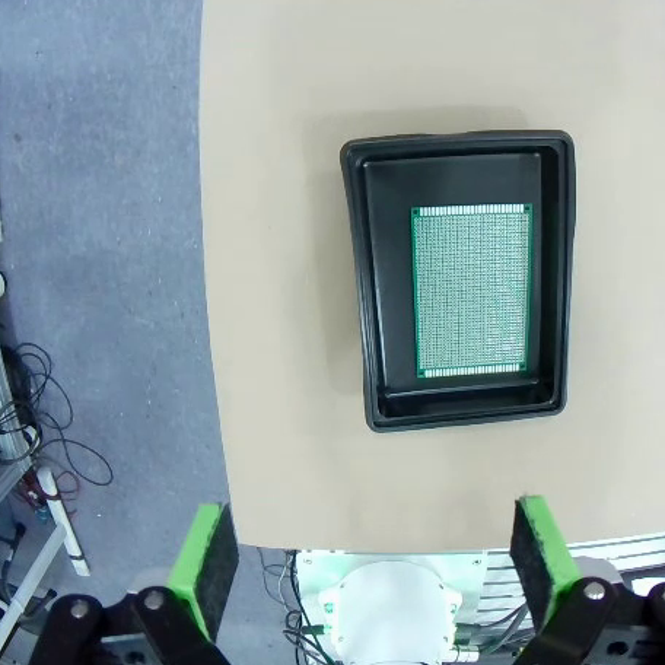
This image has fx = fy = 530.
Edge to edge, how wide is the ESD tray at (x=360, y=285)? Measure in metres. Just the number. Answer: 0.134
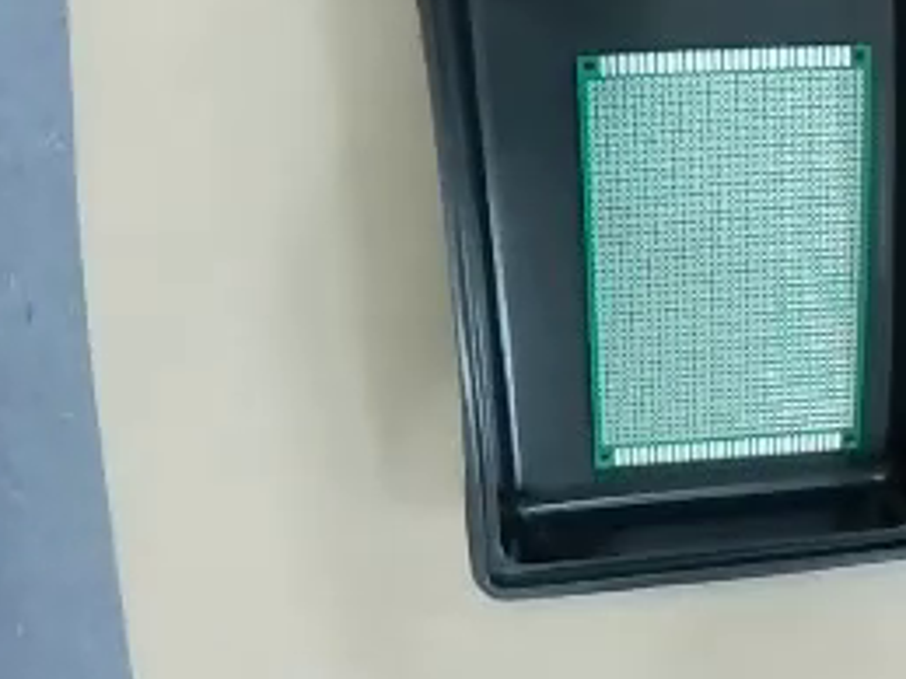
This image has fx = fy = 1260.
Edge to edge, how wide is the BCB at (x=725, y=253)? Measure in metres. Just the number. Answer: 0.081
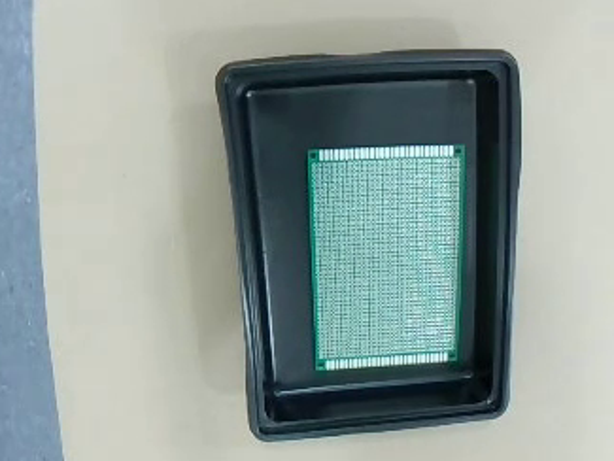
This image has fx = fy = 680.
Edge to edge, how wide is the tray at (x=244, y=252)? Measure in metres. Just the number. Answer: 0.134
